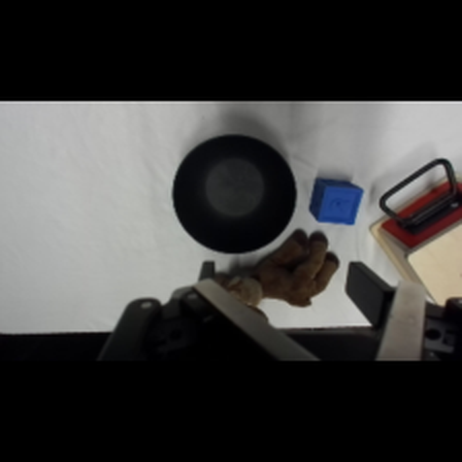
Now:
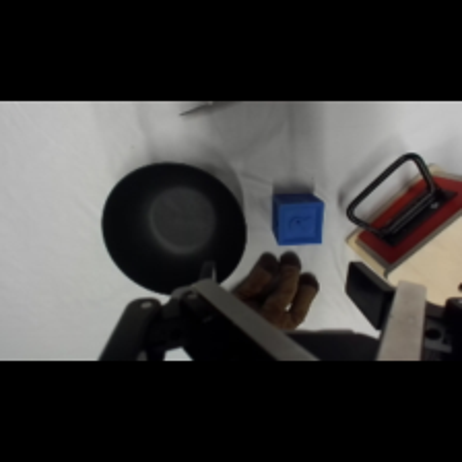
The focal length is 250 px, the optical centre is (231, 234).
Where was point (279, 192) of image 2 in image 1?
[321, 177]
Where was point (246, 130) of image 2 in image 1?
[305, 118]
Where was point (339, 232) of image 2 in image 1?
[365, 219]
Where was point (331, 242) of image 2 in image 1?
[357, 227]
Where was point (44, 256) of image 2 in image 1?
[104, 204]
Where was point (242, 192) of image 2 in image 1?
[290, 172]
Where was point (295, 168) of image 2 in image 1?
[341, 157]
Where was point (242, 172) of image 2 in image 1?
[294, 154]
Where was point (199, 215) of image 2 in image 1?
[249, 187]
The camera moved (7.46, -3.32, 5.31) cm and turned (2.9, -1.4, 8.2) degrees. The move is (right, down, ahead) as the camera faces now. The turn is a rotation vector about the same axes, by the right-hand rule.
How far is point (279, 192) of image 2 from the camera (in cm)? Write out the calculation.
Same point in image 1: (321, 177)
Lens distortion: small
Corrected for the turn = (321, 177) rotated by (-2.9, 1.4, -8.2) degrees = (319, 177)
Disparity in x = 319 - 279 = 40 px
Pixels from centre = 319 - 231 = 88 px
Depth = (focal length × move right - pixels from centre × move ahead) / disparity = (250 × 7.46 - 88 × 5.31) / 40 = (1865 - 467.28) / 40 = 1397.72 / 40 = 34.9 cm
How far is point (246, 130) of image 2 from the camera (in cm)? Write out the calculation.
Same point in image 1: (305, 118)
Lens distortion: small
Corrected for the turn = (305, 118) rotated by (-2.9, 1.4, -8.2) degrees = (294, 123)
Disparity in x = 294 - 246 = 48 px
Pixels from centre = 294 - 231 = 63 px
Depth = (focal length × move right - pixels from centre × move ahead) / disparity = (250 × 7.46 - 63 × 5.31) / 48 = (1865 - 334.53) / 48 = 1530.47 / 48 = 31.9 cm
